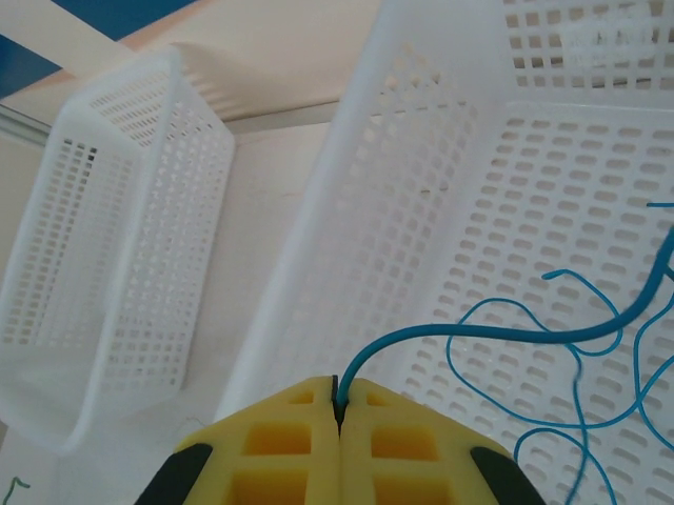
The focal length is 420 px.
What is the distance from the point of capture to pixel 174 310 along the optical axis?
37.4 cm

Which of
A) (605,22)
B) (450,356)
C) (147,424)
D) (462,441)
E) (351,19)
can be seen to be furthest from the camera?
(147,424)

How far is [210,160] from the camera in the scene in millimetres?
400

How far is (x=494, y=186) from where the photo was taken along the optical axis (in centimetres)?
26.2

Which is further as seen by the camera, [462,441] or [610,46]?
[610,46]

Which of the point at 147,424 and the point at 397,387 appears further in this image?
the point at 147,424

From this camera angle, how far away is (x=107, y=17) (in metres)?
0.345

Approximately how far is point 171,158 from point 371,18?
0.636 feet

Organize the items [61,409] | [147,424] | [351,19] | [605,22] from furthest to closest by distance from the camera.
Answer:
1. [147,424]
2. [61,409]
3. [351,19]
4. [605,22]

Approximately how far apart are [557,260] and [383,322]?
0.106 m

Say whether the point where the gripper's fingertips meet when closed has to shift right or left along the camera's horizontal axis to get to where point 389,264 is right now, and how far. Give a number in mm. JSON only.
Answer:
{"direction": "right", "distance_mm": 32}

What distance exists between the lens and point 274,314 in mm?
213

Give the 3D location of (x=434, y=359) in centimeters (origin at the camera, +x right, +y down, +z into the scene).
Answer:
(6.2, 6.7, 25.8)

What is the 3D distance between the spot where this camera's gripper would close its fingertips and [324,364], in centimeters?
15.1

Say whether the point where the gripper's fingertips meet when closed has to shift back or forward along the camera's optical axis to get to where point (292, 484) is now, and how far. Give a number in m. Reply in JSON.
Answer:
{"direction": "back", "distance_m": 0.035}

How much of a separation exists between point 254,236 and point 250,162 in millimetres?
84

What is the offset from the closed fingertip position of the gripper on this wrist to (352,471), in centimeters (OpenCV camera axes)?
(0.1, -0.3, -3.6)

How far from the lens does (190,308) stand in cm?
39.4

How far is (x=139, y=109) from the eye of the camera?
457 mm

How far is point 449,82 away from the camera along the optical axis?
24.2 cm

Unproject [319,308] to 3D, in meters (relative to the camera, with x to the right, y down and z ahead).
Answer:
(-0.008, 0.031, 0.229)

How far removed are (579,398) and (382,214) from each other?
14.1 centimetres

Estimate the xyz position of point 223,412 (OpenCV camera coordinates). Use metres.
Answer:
(-0.058, 0.084, 0.214)

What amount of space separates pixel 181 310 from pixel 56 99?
15.28 inches

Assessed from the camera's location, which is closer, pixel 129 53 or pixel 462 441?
pixel 462 441

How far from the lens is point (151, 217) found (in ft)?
1.084

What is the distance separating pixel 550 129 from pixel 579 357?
13.4 centimetres
